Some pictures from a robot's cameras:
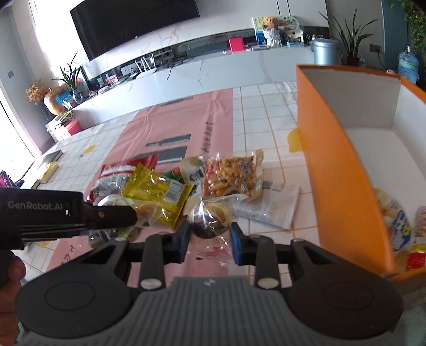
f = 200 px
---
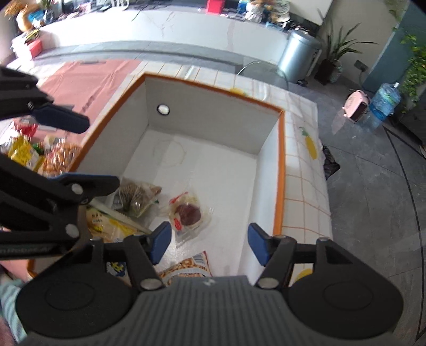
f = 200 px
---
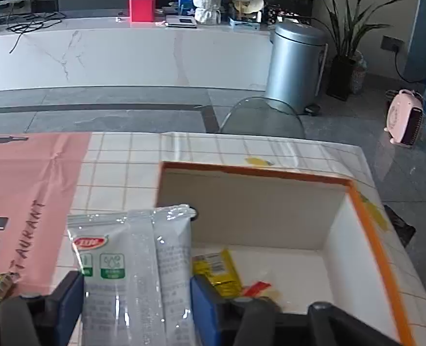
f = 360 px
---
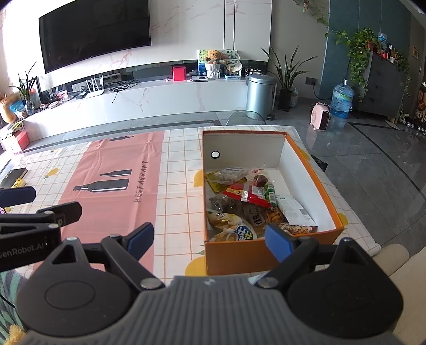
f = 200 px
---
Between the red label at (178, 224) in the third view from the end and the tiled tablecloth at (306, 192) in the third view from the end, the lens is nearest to the red label.
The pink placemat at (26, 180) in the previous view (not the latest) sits 49.2 centimeters from the camera.
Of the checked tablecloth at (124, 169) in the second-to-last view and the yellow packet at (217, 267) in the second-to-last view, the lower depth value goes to the yellow packet.
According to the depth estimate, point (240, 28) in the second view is 121.9 centimeters from the camera.
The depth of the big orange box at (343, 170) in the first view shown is 11.7 centimeters.
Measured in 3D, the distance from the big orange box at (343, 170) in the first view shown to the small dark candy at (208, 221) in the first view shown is 10.2 centimeters.
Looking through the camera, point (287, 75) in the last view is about 176.1 centimeters away.
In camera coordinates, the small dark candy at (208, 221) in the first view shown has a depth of 13.3 centimeters.
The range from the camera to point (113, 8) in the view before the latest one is 177.2 centimeters.
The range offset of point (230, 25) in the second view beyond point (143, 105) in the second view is 91.4 centimeters.
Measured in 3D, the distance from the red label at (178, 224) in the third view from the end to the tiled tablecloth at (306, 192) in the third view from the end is 23.6 centimeters.
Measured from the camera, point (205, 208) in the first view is 13.9 centimeters away.
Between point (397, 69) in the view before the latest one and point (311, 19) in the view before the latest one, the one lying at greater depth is point (397, 69) in the view before the latest one.
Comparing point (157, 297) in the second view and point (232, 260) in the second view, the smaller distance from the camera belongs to point (157, 297) in the second view.
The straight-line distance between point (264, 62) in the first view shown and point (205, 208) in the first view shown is 167.5 centimeters.
